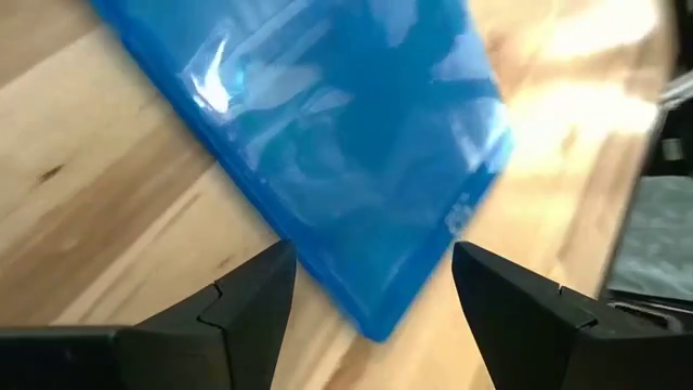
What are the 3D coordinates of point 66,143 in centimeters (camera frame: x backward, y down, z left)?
(-8.6, -1.4, 7.0)

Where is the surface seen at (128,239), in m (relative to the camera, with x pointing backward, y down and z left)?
(-0.095, 0.011, 0.060)

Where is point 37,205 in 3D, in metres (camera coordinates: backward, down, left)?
(-0.083, 0.002, 0.075)

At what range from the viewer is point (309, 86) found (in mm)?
121

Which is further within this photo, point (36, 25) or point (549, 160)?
point (549, 160)

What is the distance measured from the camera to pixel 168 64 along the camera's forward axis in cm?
9.5

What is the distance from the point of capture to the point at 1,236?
0.261ft

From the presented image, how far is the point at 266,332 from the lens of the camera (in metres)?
0.08

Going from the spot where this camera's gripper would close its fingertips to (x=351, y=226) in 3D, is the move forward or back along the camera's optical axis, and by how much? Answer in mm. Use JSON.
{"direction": "forward", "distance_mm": 26}

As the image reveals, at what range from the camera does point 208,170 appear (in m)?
0.11

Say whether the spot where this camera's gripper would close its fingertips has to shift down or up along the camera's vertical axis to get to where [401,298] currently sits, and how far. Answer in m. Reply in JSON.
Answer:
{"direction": "down", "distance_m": 0.025}

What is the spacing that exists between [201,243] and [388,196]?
0.07 meters

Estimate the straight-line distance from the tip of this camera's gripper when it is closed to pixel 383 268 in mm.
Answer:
39

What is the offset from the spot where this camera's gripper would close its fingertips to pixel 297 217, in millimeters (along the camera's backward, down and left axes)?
(-11, -13, 28)

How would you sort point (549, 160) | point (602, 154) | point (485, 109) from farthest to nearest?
point (602, 154)
point (549, 160)
point (485, 109)

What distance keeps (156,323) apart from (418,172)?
0.12 meters

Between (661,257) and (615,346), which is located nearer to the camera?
(615,346)

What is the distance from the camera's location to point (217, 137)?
10.4 centimetres

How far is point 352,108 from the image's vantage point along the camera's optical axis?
13.3cm

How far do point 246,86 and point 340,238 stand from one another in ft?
0.20

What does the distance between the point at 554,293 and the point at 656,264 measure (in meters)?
2.19

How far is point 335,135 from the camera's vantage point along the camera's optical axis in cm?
12.9

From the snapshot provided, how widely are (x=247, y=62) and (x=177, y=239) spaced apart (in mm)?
58

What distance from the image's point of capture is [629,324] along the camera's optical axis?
0.06 metres

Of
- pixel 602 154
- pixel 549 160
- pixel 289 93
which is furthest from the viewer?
pixel 602 154

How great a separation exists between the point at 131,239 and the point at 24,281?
0.076 ft

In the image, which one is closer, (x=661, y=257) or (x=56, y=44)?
(x=56, y=44)
